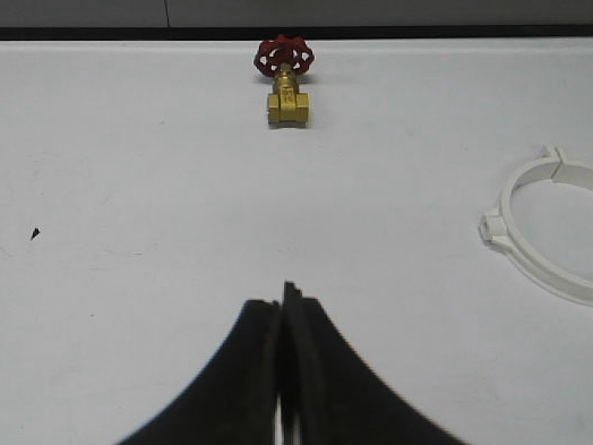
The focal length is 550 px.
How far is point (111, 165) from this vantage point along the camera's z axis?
43.2cm

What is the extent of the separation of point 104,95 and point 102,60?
2.02 inches

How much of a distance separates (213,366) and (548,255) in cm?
36.3

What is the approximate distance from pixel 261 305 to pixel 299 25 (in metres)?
0.477

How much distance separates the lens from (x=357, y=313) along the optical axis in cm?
36.4

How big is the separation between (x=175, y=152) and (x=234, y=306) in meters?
0.150

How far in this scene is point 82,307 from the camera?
1.169 feet

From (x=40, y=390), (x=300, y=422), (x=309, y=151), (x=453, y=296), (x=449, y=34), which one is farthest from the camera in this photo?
(x=449, y=34)

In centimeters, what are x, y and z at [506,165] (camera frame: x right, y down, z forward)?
(16.8, -4.5, 45.1)

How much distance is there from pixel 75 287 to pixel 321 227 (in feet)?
0.571

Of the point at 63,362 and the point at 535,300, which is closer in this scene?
the point at 63,362

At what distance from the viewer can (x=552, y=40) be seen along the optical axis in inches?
21.97

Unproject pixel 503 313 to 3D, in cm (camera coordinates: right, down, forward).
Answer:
(13.4, 5.9, 36.9)

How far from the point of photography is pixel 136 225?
0.398 meters

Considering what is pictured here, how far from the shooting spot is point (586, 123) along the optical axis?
1.585 feet

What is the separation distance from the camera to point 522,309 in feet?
1.217

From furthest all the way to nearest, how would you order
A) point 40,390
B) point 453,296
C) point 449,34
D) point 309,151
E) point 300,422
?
1. point 449,34
2. point 309,151
3. point 453,296
4. point 40,390
5. point 300,422

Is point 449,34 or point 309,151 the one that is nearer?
point 309,151

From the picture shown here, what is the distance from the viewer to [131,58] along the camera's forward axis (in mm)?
517

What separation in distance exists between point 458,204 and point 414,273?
7.5cm

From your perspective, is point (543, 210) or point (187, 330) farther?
point (543, 210)

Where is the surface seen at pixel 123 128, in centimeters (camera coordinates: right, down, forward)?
(-14.4, -7.8, 45.8)

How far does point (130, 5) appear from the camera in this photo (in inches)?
20.20
